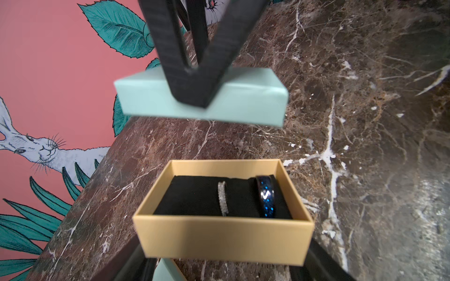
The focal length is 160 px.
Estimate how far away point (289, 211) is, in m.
0.082
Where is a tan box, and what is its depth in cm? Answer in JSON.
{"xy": [204, 237], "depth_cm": 6.6}
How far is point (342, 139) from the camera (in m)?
0.220
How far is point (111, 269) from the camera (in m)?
0.061
